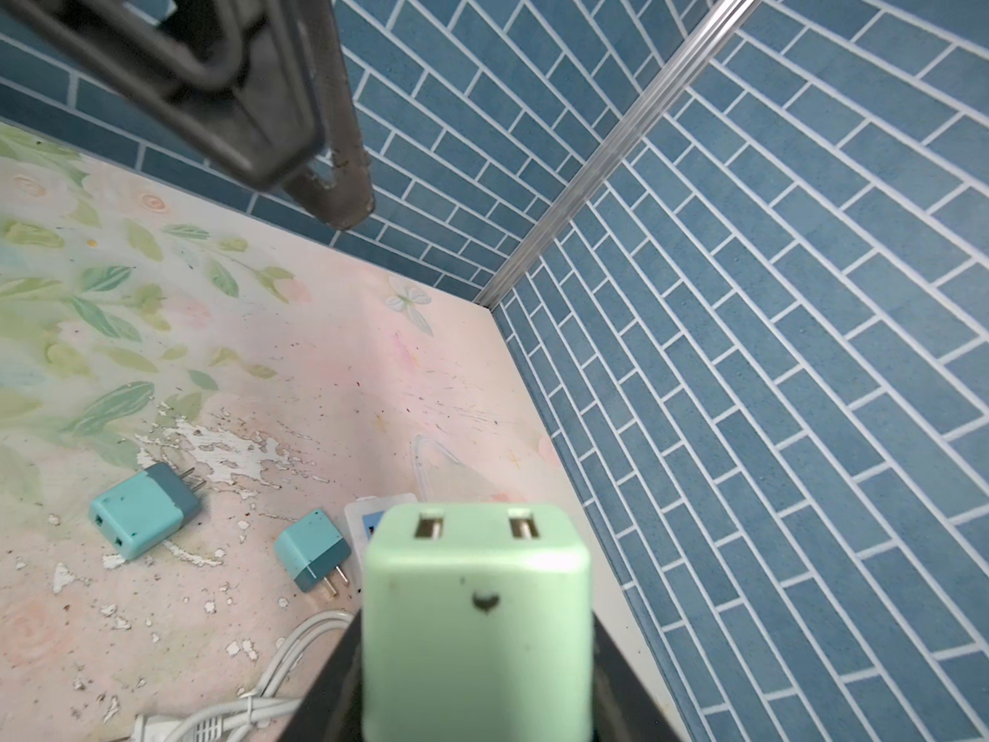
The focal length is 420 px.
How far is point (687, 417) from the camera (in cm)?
58.5
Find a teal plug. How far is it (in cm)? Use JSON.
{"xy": [151, 503], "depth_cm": 27.5}
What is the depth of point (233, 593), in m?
0.298
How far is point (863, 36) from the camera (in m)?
0.490
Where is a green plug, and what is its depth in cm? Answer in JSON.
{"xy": [477, 616], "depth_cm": 6.8}
